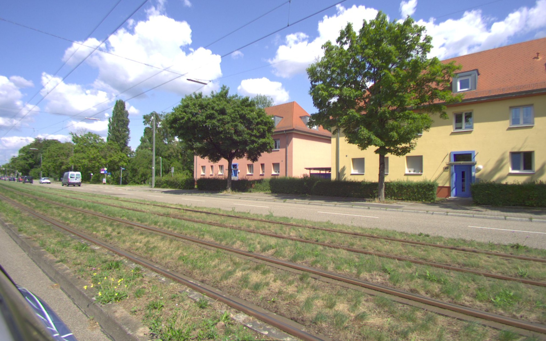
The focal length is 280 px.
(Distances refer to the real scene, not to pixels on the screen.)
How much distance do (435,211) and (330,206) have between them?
222 inches

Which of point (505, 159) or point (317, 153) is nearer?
point (505, 159)

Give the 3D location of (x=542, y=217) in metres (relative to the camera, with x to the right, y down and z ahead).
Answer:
(11.07, 1.88, 11.49)

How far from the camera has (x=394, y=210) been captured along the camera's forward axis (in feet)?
48.3

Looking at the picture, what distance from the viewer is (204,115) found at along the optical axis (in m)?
24.8

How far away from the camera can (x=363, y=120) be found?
17.1 meters

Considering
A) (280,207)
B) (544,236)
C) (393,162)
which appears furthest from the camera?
(393,162)

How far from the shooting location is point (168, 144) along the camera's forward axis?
63.1m

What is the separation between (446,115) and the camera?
17.7m

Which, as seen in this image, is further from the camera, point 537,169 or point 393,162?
point 393,162

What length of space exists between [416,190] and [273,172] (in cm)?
1900

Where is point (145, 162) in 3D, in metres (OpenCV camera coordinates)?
(-27.30, -1.51, 62.75)

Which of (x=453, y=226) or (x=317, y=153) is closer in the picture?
(x=453, y=226)

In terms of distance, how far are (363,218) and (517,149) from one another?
1408 centimetres

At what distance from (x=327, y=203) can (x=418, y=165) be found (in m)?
9.09

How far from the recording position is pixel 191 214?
34.4 ft

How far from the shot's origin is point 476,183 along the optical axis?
19.0m

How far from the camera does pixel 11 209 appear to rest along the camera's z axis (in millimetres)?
11826

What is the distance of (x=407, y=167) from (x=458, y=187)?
360 cm

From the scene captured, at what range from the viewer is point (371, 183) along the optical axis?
19871 mm

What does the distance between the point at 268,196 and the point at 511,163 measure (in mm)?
16775

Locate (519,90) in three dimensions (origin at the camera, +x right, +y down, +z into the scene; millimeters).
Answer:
(15378, -4735, 17424)

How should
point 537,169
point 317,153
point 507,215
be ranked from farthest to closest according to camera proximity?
point 317,153
point 537,169
point 507,215
